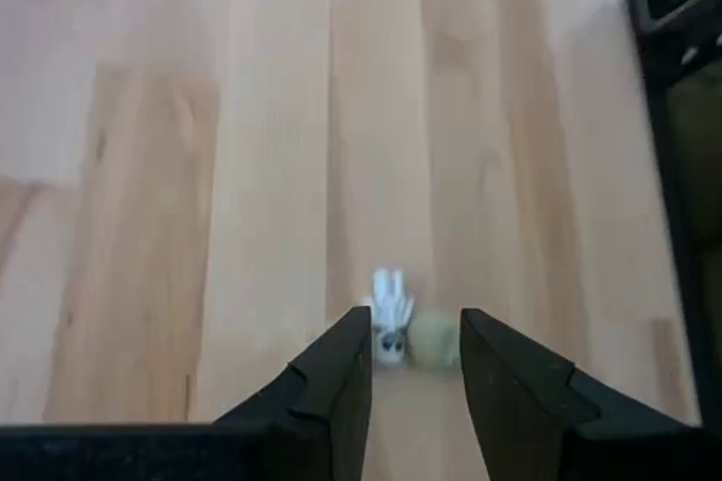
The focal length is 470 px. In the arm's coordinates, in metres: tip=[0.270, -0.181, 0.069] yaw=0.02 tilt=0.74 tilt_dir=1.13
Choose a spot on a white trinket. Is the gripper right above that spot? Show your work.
White trinket: at (389, 333)
Spot straight below the gripper: (331, 351)
Offset right in the picture ≈ 0.018 m
Offset up in the picture ≈ 0.006 m
Picture right, in the arm's axes = (cos(yaw), sin(yaw)) = (cos(0.02), sin(0.02)) = (1.000, 0.020)
Picture up, in the arm's axes = (-sin(yaw), cos(yaw)) = (-0.020, 1.000)
Move = offset right × picture right + offset up × picture up = 0.018 × (1.000, 0.020) + 0.006 × (-0.020, 1.000) = (0.018, 0.006) m
New position = tip + move = (0.270, -0.181) + (0.018, 0.006) = (0.288, -0.175) m
Distance to move = √(0.018² + 0.006²) = 0.019 m
Lined up (within 0.02 m)? 0.019 < 0.02, so yes
